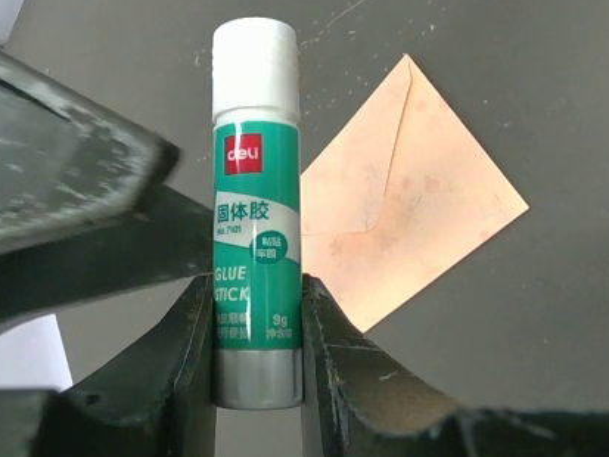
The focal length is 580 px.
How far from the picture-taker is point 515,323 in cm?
30.4

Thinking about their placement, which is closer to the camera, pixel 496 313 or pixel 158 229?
pixel 158 229

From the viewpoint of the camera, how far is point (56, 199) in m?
0.08

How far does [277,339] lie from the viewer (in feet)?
0.40

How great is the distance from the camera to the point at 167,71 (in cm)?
50.7

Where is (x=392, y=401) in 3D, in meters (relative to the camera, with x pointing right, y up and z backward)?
(0.011, -0.022, -0.076)

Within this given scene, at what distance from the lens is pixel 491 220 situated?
12.18 inches

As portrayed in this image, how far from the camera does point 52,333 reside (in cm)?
70.6

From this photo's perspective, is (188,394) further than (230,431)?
No

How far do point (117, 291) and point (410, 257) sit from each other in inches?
8.79

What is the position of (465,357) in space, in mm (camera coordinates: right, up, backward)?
(87, -71, -324)

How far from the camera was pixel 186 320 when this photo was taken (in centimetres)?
11.0

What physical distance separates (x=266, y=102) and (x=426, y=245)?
8.98 inches

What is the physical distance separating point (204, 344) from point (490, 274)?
0.24 m

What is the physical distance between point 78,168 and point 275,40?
0.205 feet

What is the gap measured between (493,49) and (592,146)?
0.07 meters

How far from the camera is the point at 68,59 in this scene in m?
0.65

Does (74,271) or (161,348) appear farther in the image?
(74,271)

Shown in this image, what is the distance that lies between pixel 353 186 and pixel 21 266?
246mm

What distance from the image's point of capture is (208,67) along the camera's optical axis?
47.8 centimetres

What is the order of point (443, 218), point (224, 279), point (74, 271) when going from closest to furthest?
point (224, 279), point (74, 271), point (443, 218)

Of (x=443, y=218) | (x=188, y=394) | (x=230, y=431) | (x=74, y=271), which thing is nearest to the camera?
(x=188, y=394)

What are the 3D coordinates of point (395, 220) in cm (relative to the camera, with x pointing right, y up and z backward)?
(5.4, 0.5, -34.9)
